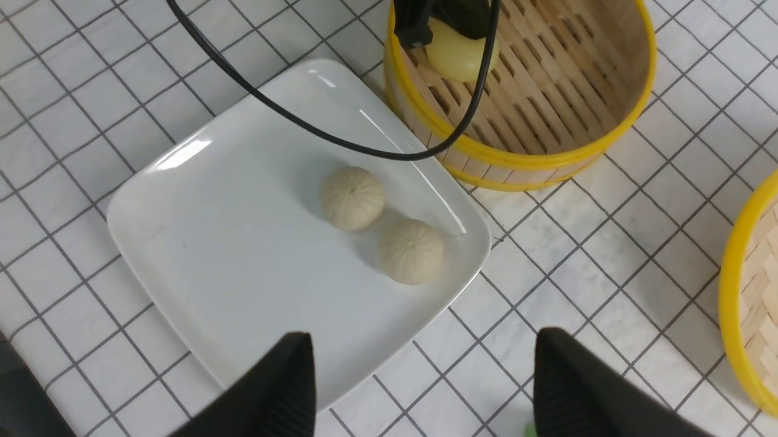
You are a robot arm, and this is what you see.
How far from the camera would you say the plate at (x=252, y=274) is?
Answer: About 44.3 cm from the camera.
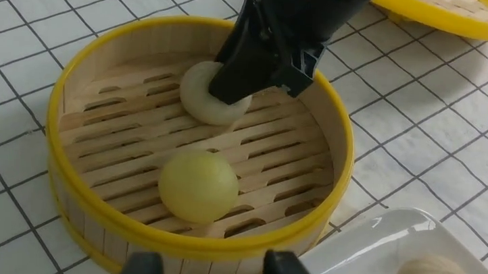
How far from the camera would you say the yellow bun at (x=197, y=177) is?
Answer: About 41.5 cm from the camera.
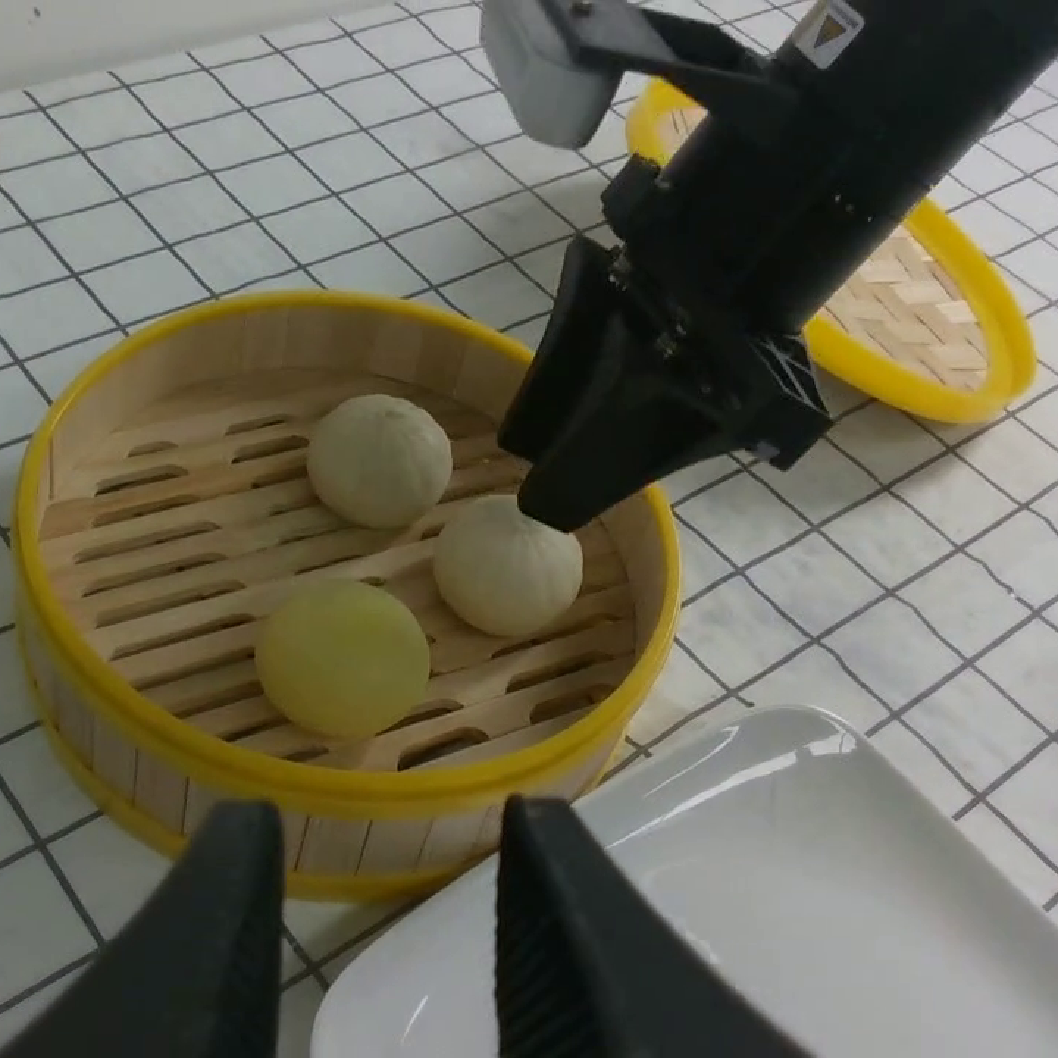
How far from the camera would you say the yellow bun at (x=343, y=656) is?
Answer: About 41.3 cm from the camera.
